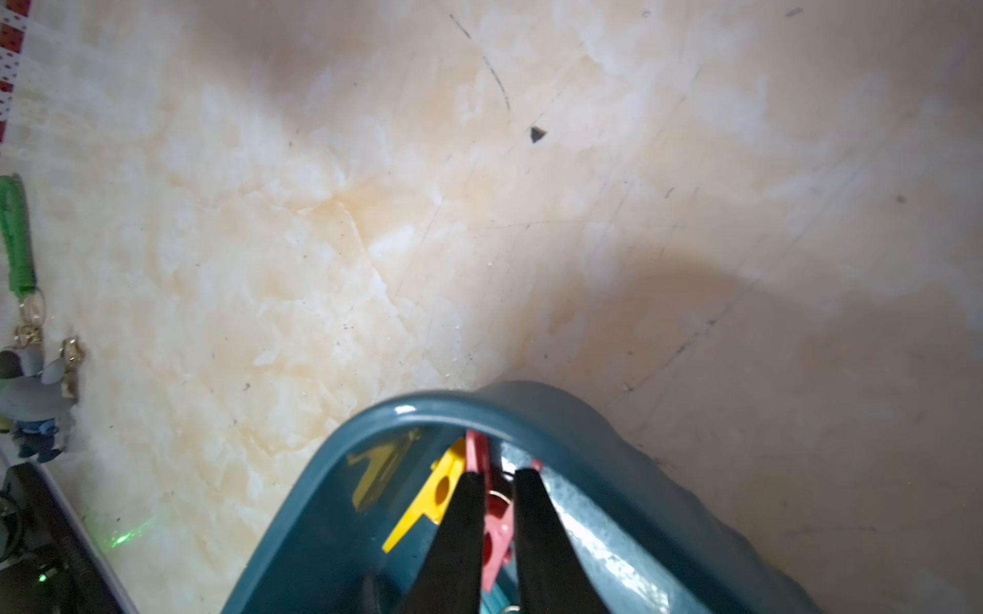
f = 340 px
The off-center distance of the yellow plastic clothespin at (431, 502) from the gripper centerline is 2.4 cm to the left.
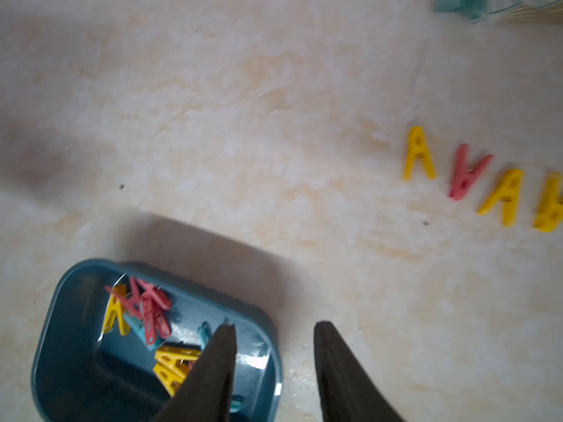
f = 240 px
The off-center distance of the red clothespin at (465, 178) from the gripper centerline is 20.3 cm to the right.
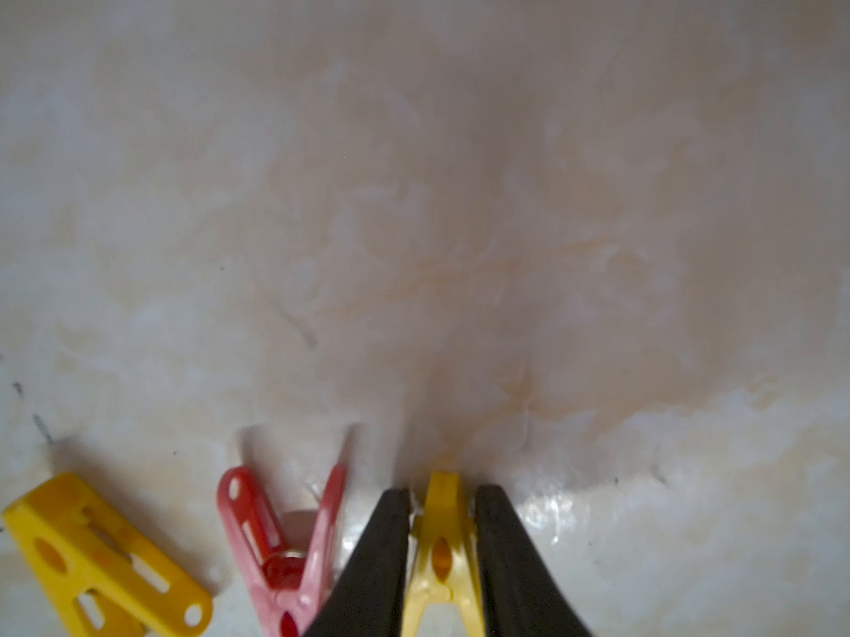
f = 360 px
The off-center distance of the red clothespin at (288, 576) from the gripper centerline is 4.0 cm to the left.
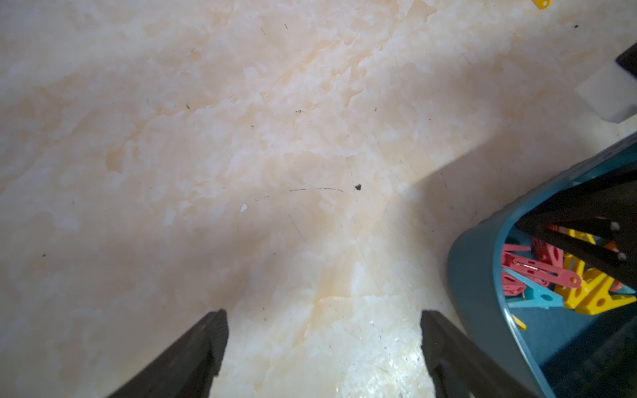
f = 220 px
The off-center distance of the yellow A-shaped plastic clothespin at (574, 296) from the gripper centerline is 21.6 cm to the right.
